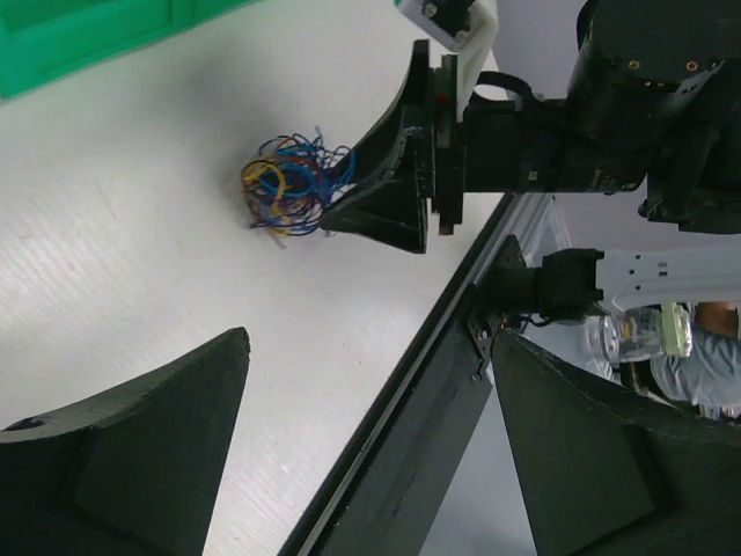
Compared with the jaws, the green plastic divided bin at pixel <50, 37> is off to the left.
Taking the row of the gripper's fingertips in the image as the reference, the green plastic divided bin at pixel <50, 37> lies above it.
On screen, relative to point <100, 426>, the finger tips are higher.
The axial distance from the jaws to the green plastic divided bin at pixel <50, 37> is 5.7 in.
